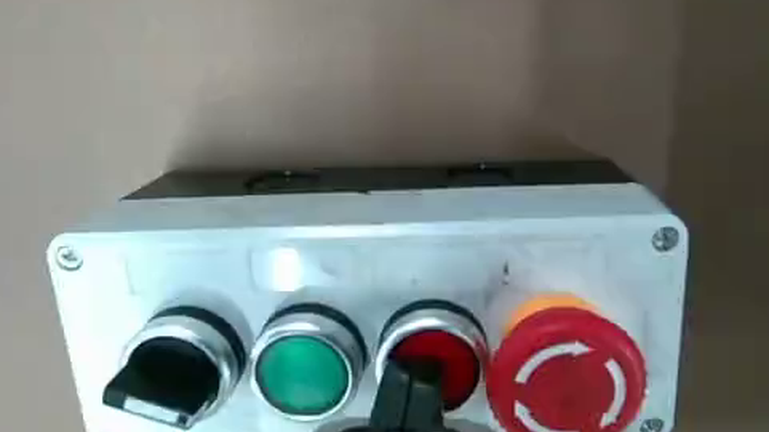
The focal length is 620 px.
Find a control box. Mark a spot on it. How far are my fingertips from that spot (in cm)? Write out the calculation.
Where the fingertips would meet: at (417, 392), depth ≈ 15.6 cm
Control box: at (235, 306), depth ≈ 16.5 cm
Ahead = object depth - fingertip depth = 16.5 - 15.6 = 0.9 cm
Right of the fingertips ≈ -4.9 cm
Down from the fingertips ≈ -2.0 cm
Total distance = sqrt(ahead^2 + right^2 + down^2) = sqrt(0.9^2 + (-4.9)^2 + (-2.0)^2) = 5.4 cm
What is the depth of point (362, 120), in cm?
21.9
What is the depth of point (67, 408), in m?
0.250
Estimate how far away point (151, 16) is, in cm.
21.0
